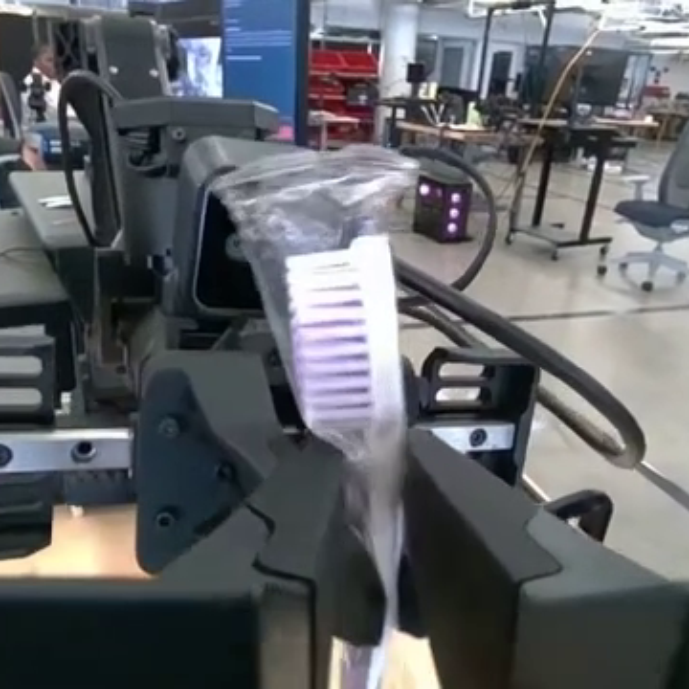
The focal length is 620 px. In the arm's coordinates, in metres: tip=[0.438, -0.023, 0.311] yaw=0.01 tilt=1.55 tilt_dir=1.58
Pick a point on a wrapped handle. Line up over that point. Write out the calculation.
Wrapped handle: at (368, 508)
Where the gripper would land: (371, 451)
Offset right in the picture ~ -0.001 m
Offset up in the picture ~ -0.010 m
Picture right, in the arm's axes = (cos(yaw), sin(yaw)) = (cos(0.01), sin(0.01)) = (1.000, 0.010)
Picture up, in the arm's axes = (-sin(yaw), cos(yaw)) = (-0.010, 1.000)
Move = offset right * picture right + offset up * picture up = -0.001 * (1.000, 0.010) + (-0.010) * (-0.010, 1.000) = (-0.001, -0.010) m
Target = tip + move = (0.438, -0.023) + (-0.001, -0.010) = (0.437, -0.033) m
Distance to move = sqrt((-0.001)**2 + (-0.010)**2) = 0.010 m
Already lined up (within 0.02 m)? 0.010 < 0.02, so yes
